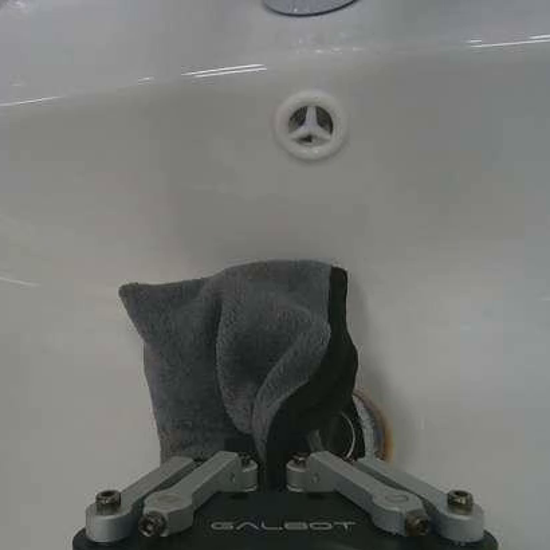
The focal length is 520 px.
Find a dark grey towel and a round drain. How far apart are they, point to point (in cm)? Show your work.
Dark grey towel: pixel (250, 352), depth ~ 18.5 cm
Round drain: pixel (309, 120), depth ~ 19.9 cm
Offset across the image ~ 9.1 cm
Depth offset = 19.9 - 18.5 = 1.4 cm
Total distance = sqrt(offset across the image**2 + depth offset**2) = sqrt(9.1**2 + 1.4**2) = 9.2 cm
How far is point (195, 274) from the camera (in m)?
0.249
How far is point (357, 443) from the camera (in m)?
0.223
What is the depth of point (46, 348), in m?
0.263
